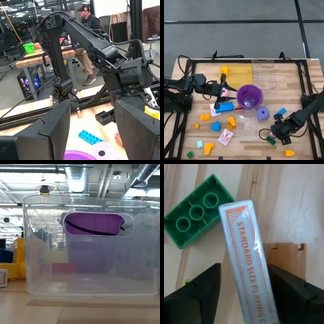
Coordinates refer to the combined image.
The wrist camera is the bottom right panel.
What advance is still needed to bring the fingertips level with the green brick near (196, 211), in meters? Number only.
0.036
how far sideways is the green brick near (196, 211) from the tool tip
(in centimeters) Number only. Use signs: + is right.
-4.1
